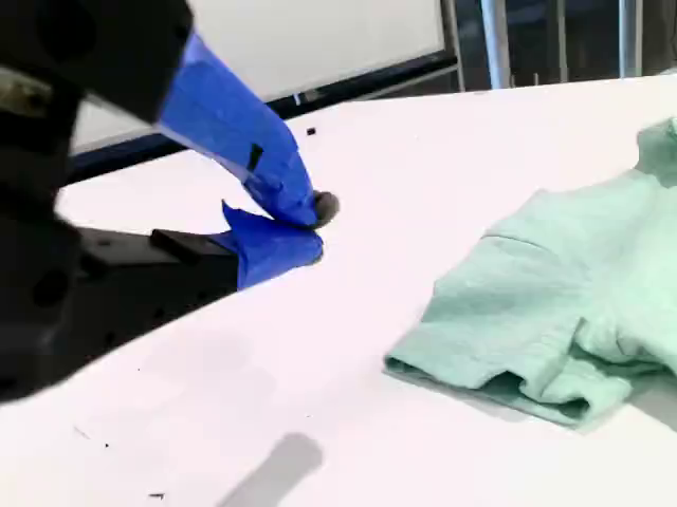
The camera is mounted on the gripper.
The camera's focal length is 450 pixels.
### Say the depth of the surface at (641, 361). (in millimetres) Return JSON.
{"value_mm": 135}

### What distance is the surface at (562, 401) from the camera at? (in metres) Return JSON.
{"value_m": 0.130}

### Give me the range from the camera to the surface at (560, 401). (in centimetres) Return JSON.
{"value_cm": 13.0}

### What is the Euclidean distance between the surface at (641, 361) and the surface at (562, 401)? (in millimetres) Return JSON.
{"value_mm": 28}

